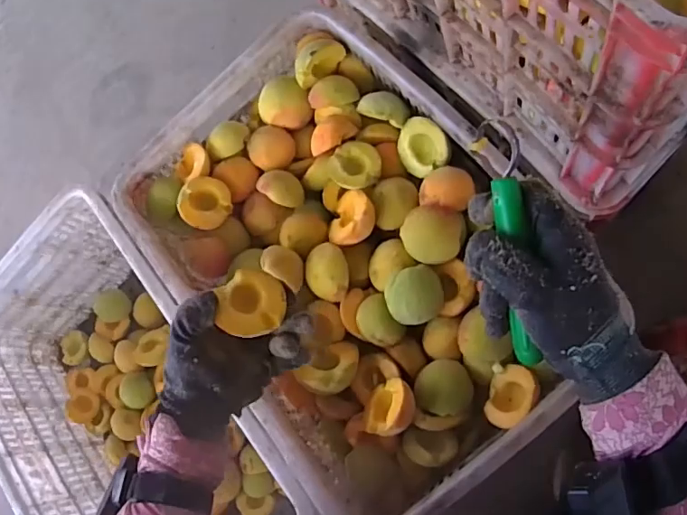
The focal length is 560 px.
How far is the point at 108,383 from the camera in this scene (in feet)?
2.78

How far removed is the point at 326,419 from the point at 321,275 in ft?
0.53

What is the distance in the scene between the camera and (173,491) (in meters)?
0.38

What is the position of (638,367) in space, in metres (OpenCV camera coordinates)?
(0.164, 0.055, 0.268)

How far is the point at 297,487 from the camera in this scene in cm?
52.9

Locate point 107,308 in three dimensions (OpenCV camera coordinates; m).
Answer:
(-0.401, 0.086, 0.888)

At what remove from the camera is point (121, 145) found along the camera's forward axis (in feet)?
3.40

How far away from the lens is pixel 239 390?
0.46 metres

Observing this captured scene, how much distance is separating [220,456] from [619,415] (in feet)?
1.00

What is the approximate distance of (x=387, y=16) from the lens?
599 millimetres

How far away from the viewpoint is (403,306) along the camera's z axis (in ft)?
1.89

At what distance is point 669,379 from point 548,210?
116 mm

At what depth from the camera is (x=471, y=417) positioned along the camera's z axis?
579 mm

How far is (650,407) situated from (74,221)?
712 millimetres

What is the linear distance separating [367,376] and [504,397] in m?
0.16

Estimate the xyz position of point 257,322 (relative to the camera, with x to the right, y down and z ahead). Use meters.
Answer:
(-0.067, 0.051, 0.430)

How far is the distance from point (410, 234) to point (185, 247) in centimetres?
27.4

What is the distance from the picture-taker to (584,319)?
10.69 inches
